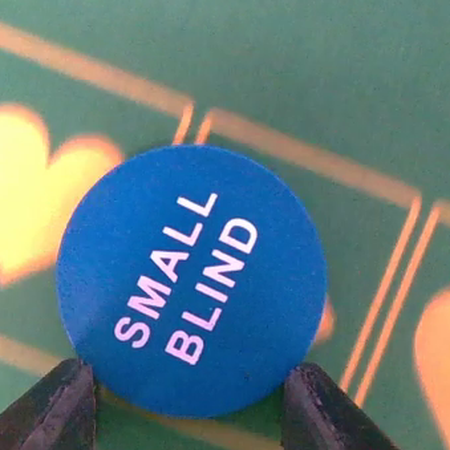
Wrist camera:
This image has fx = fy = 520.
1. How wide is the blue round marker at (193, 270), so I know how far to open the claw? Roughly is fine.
5 cm or so.
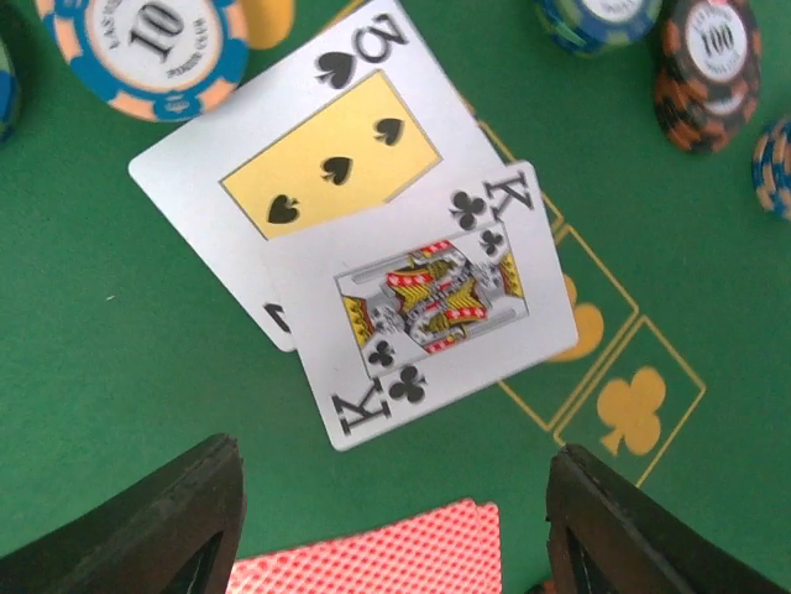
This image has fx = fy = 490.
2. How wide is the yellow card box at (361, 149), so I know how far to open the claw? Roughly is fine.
3 cm or so.
